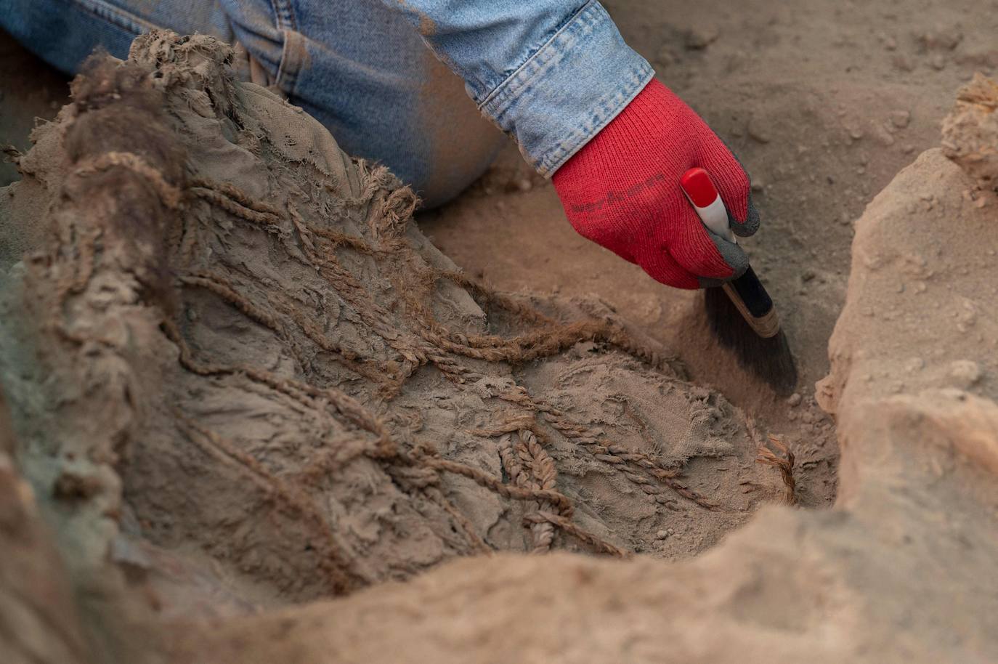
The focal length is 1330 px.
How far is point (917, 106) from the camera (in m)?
1.028
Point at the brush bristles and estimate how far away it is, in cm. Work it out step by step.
Position in the image: (750, 343)
Endpoints: (704, 296), (795, 386)
Size in pixels = √((795 − 704)² + (386 − 296)²) = 128 px
True size ≈ 8.8 cm
Distance = focal length × true size / size in pixels = 1330 × 8.8 / 128 = 91.4 cm
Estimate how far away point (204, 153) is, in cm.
74.5
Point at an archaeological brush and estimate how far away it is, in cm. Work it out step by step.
Position in the image: (741, 300)
Endpoints: (690, 170), (779, 394)
Size in pixels = √((779 − 690)² + (394 − 170)²) = 241 px
True size ≈ 16.4 cm
Distance = focal length × true size / size in pixels = 1330 × 16.4 / 241 = 90.5 cm
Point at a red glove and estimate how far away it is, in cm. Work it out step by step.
Position in the image: (651, 192)
Endpoints: (603, 127), (731, 277)
Size in pixels = √((731 − 603)² + (277 − 127)²) = 197 px
True size ≈ 12.1 cm
Distance = focal length × true size / size in pixels = 1330 × 12.1 / 197 = 81.7 cm
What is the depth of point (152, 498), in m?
0.630
